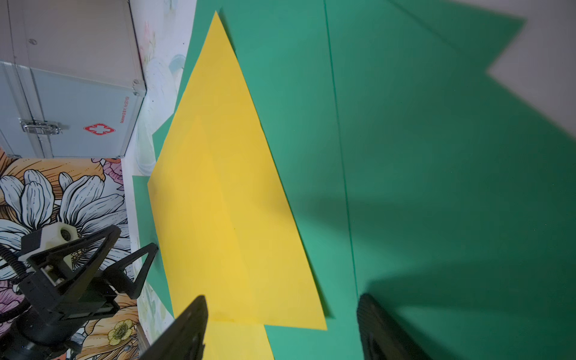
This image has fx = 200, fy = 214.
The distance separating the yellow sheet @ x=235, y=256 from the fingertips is 0.093 metres.
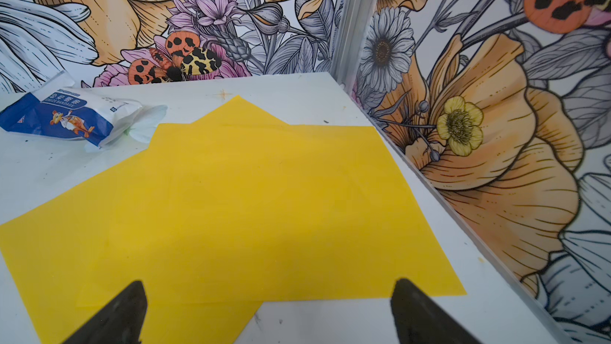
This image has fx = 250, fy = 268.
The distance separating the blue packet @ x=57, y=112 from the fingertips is 0.321 metres.
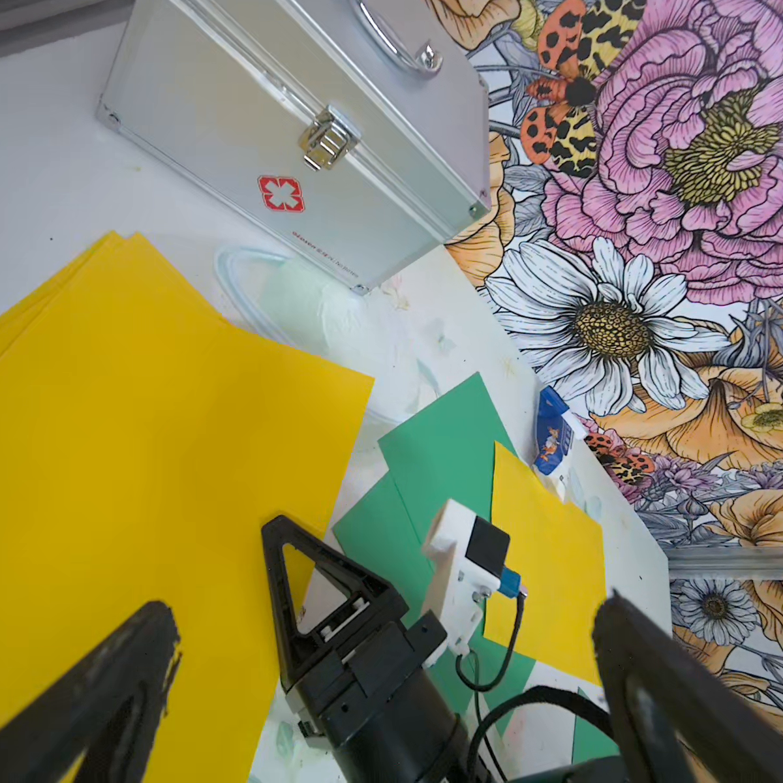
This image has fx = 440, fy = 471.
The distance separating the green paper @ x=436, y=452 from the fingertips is 0.376 metres.
